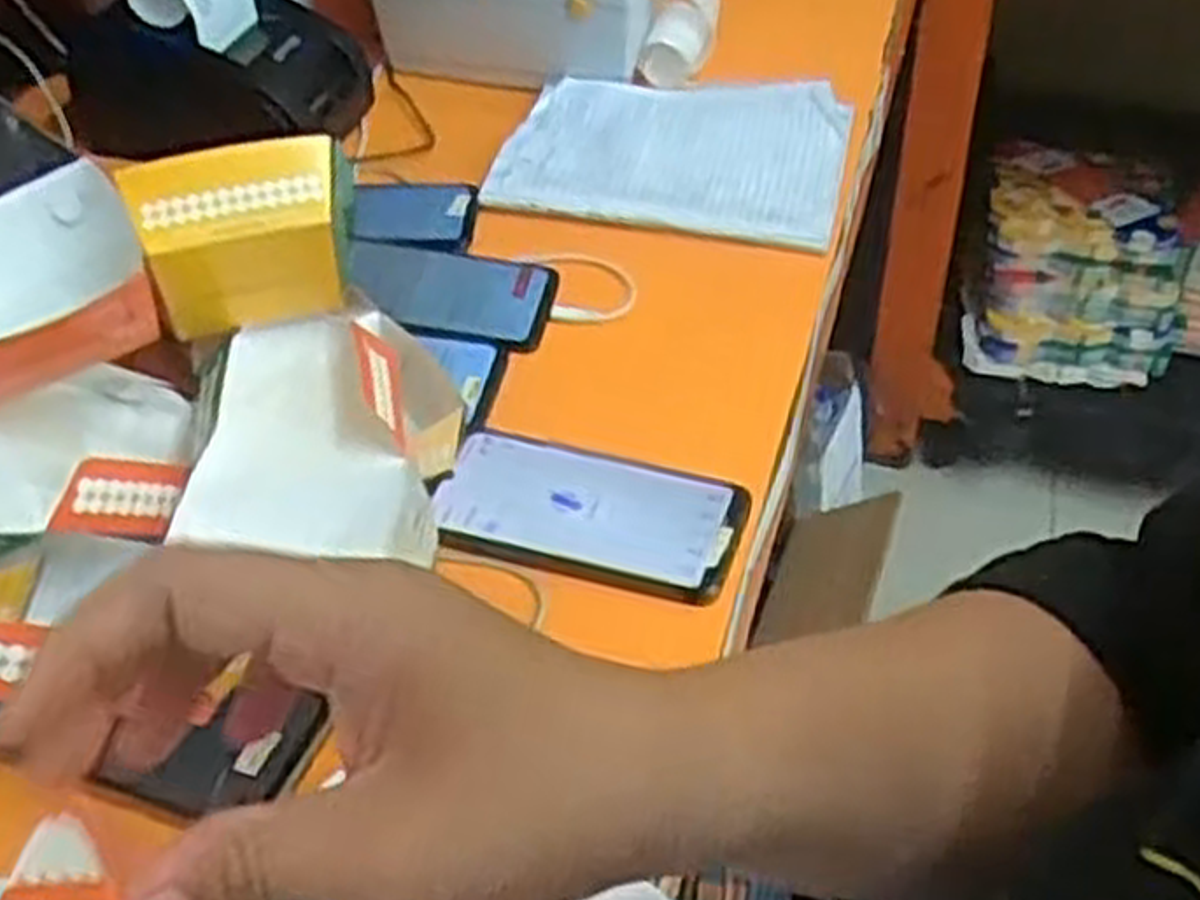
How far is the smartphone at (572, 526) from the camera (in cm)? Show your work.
Opposite edges: (442, 481), (733, 548)
Real size across the view ≈ 16.3 cm
Size in pixels = sqrt((733 - 442)^2 + (548 - 481)^2) = 299 px
Focal length ≈ 1360 px
Depth = focal length * real size / size in pixels = 1360 * 16.3 / 299 = 74.1 cm
